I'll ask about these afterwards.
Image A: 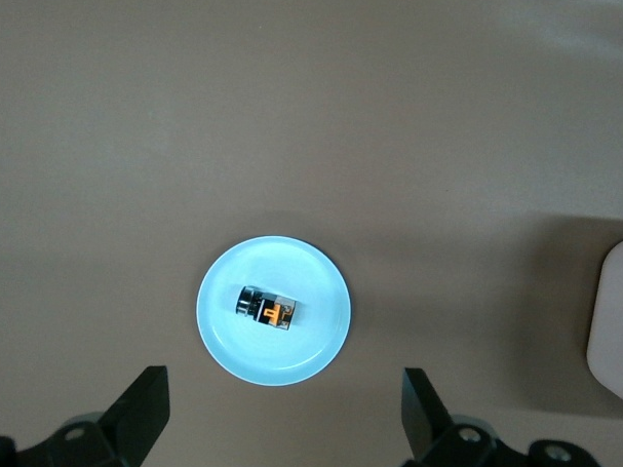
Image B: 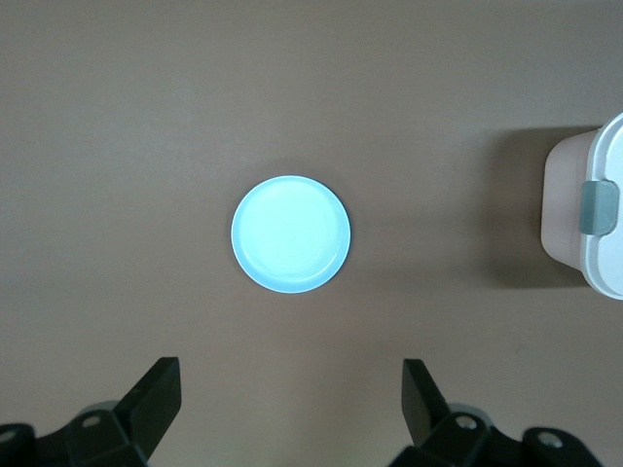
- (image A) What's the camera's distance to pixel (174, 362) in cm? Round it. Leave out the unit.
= 50
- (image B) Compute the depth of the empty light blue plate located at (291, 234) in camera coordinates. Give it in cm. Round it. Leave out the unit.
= 61
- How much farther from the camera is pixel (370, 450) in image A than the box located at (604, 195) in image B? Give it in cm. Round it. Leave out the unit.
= 7
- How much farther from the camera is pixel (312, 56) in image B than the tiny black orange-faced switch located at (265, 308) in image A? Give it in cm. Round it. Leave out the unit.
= 11
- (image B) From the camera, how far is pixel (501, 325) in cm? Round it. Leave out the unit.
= 63
